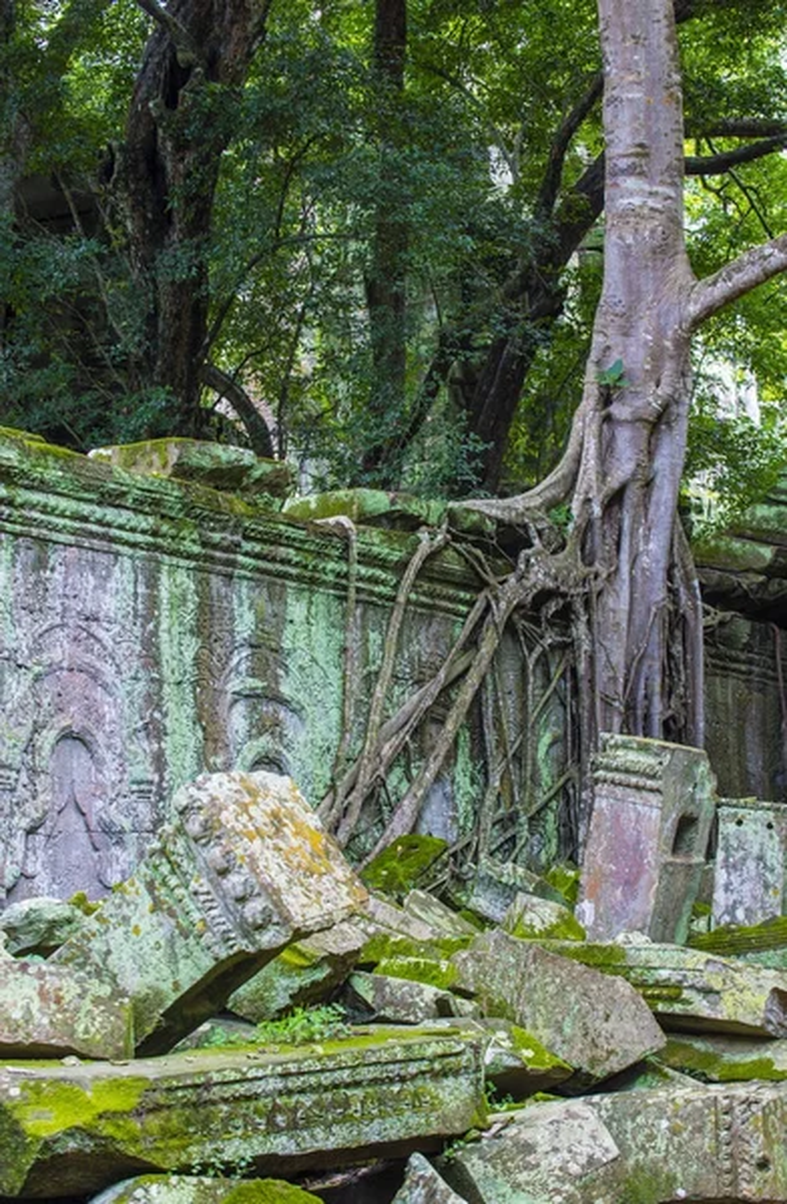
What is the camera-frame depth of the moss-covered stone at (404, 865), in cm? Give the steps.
Edges: (374, 891), (436, 837)
True size across the line of sight ≈ 35.1 cm
Size in pixels = sqrt((436 - 374)^2 + (891 - 837)^2) = 82 px
Focal length ≈ 1970 px
Distance from the camera = focal length * true size / size in pixels = 1970 * 35.1 / 82 = 843.3 cm
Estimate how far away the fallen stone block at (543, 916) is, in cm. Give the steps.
Edges: (504, 916), (585, 939)
True size across the line of sight ≈ 26.7 cm
Size in pixels = sqrt((585 - 504)^2 + (939 - 916)^2) = 84 px
Distance from the camera = focal length * true size / size in pixels = 1970 * 26.7 / 84 = 626.2 cm
